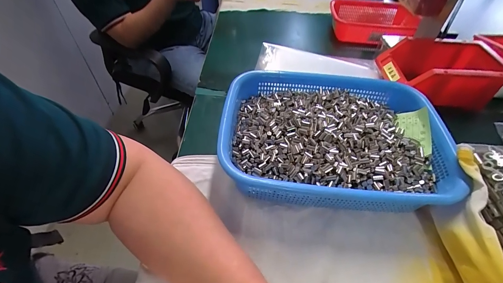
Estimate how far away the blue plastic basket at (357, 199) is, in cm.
35.3
